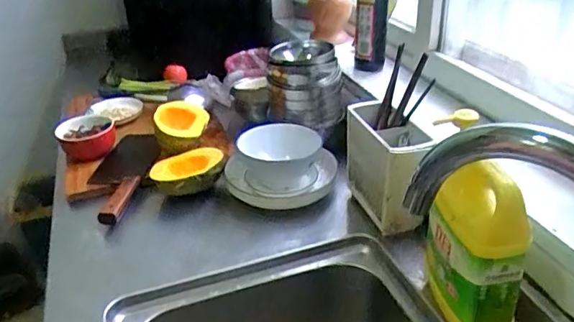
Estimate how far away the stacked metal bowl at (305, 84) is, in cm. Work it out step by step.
Edge pixels: (313, 39), (313, 129)
Real size ≈ 18.0 cm
Apparent size = 129 - 39 = 90 px
Focal length ≈ 510 px
Depth = focal length · real size / apparent size = 510 · 18.0 / 90 = 102.0 cm
